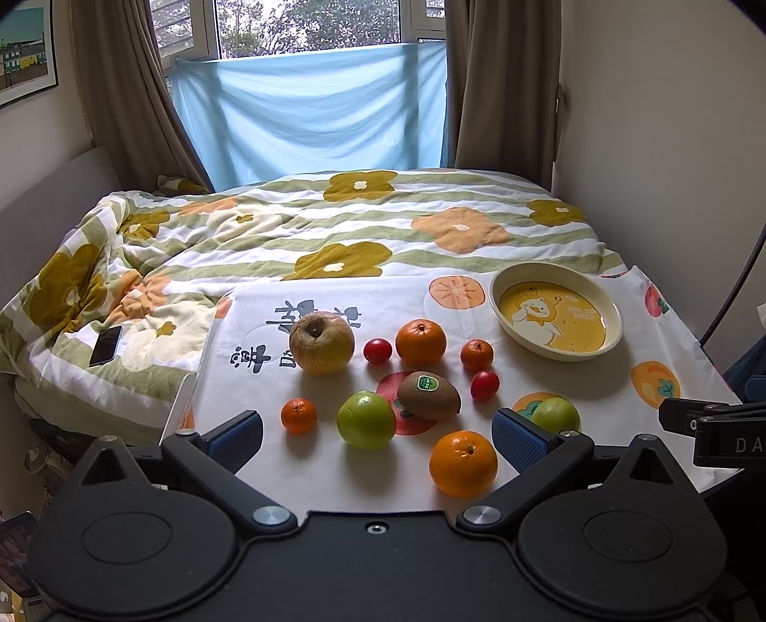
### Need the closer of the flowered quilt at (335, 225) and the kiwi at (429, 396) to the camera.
the kiwi

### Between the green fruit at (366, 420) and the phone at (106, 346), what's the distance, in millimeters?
789 mm

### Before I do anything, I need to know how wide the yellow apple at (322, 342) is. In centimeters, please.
7.2 cm

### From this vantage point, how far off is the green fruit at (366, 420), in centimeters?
31.4 cm

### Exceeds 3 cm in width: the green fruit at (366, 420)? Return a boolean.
true

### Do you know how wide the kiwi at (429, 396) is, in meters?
0.046 m

